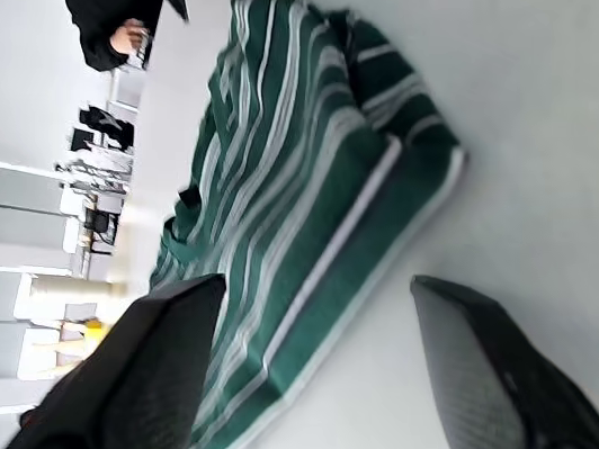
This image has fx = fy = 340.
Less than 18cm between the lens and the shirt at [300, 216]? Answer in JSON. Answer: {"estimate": true}
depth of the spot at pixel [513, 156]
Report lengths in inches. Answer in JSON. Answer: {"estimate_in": 3.6}
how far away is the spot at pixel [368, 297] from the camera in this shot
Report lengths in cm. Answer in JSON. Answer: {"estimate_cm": 11.4}
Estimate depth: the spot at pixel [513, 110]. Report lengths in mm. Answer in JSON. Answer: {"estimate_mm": 95}
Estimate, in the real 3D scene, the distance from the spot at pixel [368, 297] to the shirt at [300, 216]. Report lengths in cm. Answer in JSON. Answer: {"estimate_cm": 4.2}
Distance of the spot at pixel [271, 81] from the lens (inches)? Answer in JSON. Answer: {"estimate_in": 7.8}
